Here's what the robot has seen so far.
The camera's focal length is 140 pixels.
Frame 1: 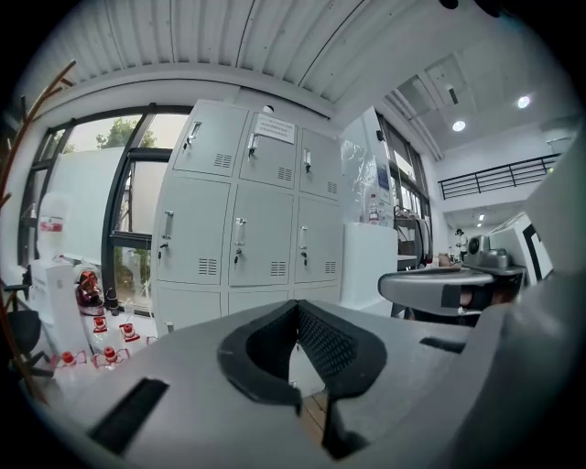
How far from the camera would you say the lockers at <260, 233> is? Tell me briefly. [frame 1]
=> 573 mm from the camera.
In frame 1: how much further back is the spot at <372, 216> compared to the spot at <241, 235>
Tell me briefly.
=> The gap is 329 mm.
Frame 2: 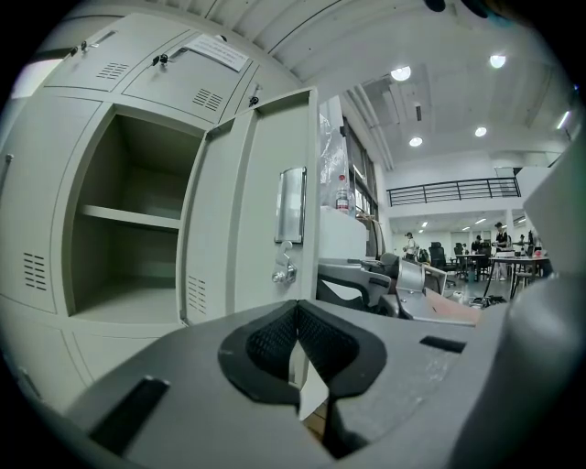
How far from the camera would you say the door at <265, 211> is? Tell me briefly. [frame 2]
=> Looks like 159 mm.
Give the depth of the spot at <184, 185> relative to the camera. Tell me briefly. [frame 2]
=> The spot at <184, 185> sits about 503 mm away.
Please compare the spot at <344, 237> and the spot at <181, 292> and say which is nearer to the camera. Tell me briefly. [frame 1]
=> The nearer one is the spot at <181, 292>.
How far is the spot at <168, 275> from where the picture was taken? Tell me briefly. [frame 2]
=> About 453 mm from the camera.
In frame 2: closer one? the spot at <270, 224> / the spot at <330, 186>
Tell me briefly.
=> Pretty sure it's the spot at <270, 224>.
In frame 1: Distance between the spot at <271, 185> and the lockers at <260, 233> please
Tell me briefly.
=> roughly 224 mm
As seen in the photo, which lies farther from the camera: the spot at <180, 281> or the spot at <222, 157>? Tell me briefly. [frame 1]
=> The spot at <222, 157>.
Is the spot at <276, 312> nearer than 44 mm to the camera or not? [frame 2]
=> No.
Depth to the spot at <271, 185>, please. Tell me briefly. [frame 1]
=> I'd say 607 mm.
